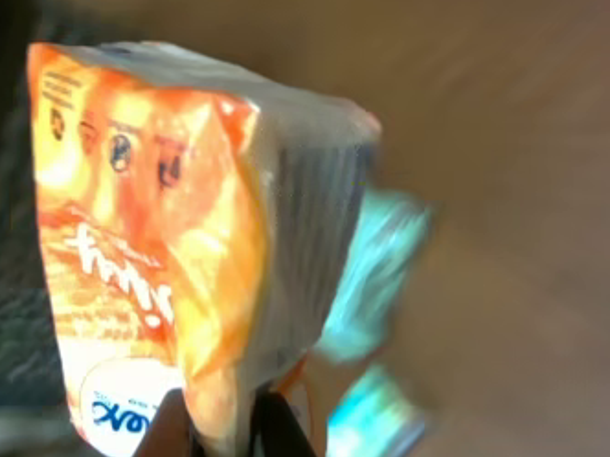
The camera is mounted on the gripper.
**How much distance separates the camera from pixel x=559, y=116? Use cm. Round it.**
It's roughly 40 centimetres from the lens.

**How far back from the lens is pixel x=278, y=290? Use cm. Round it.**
8 centimetres from the camera.

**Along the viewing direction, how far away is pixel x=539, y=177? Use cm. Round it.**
About 40 centimetres from the camera.

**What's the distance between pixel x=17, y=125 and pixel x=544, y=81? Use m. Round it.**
Approximately 0.38 metres.

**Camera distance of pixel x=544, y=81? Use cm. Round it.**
The camera is 41 centimetres from pixel x=544, y=81.

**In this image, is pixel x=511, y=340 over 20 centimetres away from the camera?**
Yep

